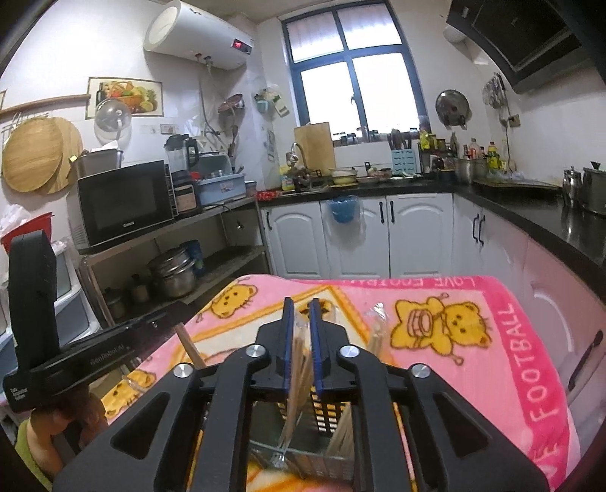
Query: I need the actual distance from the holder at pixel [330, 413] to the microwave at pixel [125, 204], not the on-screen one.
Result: About 91.4 centimetres
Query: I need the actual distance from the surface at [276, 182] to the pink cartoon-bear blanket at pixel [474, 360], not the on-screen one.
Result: About 192.2 centimetres
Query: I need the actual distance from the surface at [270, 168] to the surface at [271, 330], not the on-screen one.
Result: About 195.4 centimetres
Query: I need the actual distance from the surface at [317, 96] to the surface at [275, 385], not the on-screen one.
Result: About 223.7 centimetres
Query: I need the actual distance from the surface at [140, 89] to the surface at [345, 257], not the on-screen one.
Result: About 176.8 centimetres
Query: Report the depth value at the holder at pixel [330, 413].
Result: About 20.2 centimetres
